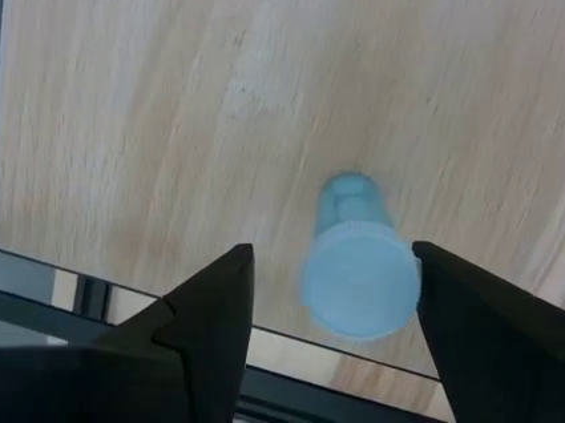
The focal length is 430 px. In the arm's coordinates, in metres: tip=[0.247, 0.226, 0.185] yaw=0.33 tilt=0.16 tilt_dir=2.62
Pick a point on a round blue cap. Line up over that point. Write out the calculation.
Round blue cap: at (358, 270)
Going straight down, the gripper lands at: (332, 264)
Offset right in the image ≈ 0.006 m
Offset up in the image ≈ 0.006 m
Image right, in the arm's axes = (cos(yaw), sin(yaw)) = (cos(0.33), sin(0.33)) = (0.946, 0.324)
Image up, in the arm's axes = (-sin(yaw), cos(yaw)) = (-0.324, 0.946)
Move = offset right × image right + offset up × image up = 0.006 × (0.946, 0.324) + 0.006 × (-0.324, 0.946) = (0.004, 0.008) m
Goal = tip + move = (0.247, 0.226) + (0.004, 0.008) = (0.251, 0.234) m
Distance to move = √(0.004² + 0.008²) = 0.009 m
Lined up to begin with (within 0.02 m)? 0.009 < 0.02, so yes
